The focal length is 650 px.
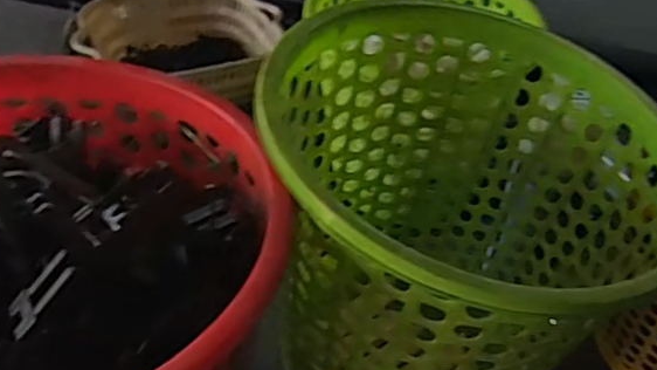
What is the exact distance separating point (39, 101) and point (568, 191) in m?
0.348

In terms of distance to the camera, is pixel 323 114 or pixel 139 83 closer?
pixel 139 83

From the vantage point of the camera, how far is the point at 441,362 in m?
0.325

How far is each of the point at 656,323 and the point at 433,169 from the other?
0.676ft

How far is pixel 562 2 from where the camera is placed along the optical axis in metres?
1.410

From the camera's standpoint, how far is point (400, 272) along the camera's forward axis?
264 mm

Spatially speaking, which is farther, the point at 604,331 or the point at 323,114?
the point at 604,331

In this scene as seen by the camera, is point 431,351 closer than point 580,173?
Yes

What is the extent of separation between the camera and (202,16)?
34.12 inches

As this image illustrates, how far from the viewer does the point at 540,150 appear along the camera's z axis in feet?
1.567

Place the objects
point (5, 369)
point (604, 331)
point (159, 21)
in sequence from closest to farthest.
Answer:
1. point (5, 369)
2. point (604, 331)
3. point (159, 21)

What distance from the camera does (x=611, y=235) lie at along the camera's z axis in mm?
417

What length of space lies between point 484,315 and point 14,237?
0.683 ft

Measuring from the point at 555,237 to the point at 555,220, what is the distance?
0.041ft

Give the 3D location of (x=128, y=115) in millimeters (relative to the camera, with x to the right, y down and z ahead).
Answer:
(-117, -40, 411)

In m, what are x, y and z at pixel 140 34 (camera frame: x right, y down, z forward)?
(-0.224, -0.180, 0.852)

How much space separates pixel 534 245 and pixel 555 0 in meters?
1.080

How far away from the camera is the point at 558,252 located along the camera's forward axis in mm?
473

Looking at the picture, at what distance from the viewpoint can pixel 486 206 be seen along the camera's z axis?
52.5 cm

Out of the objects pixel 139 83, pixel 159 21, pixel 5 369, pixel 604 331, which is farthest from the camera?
pixel 159 21

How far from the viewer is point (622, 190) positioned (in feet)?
1.354

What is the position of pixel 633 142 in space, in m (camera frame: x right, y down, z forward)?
(0.197, -0.028, 0.407)

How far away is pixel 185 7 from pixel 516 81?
516 mm
